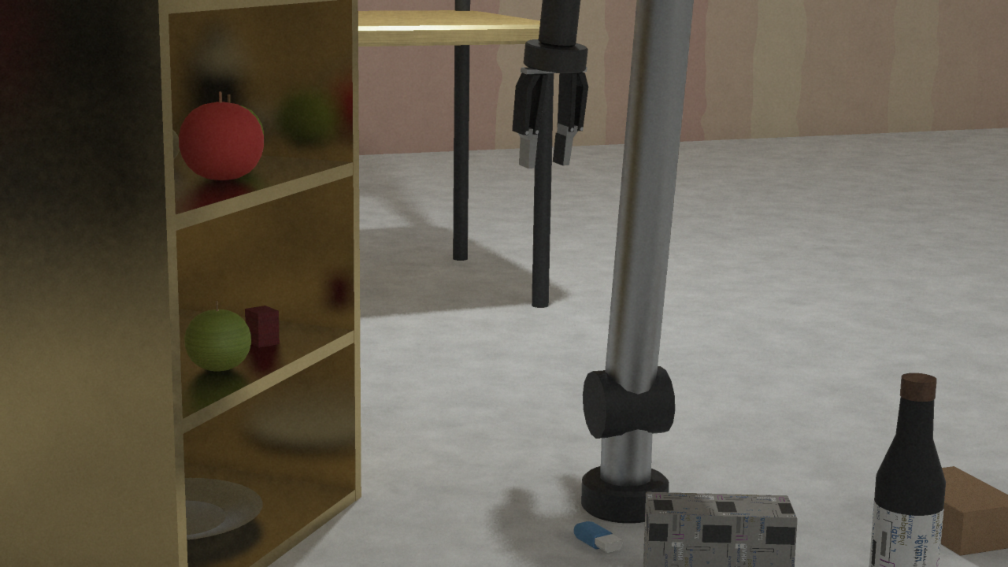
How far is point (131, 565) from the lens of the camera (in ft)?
4.38

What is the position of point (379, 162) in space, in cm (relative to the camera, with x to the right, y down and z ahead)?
(-32.9, -31.9, 398.3)

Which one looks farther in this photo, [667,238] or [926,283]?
[926,283]

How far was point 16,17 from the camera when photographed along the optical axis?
1.26 meters

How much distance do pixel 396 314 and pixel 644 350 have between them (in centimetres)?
92.9

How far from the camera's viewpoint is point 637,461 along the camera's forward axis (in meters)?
1.59

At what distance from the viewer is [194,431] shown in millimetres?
1695

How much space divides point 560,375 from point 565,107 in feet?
1.48

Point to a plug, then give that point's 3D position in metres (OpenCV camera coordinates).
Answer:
[597, 536], at (0.094, 0.254, 1.515)

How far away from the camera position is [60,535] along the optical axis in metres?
1.36

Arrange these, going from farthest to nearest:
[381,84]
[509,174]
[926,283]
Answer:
[381,84], [509,174], [926,283]

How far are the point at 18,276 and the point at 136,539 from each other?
0.826ft

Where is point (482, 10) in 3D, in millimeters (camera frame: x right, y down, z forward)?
(-59, -749, 4148)

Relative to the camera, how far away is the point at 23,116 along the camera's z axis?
1276 millimetres

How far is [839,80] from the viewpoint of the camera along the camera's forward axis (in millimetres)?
4630

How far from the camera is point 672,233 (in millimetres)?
3111

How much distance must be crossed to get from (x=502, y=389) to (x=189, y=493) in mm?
562

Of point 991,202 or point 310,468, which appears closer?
point 310,468
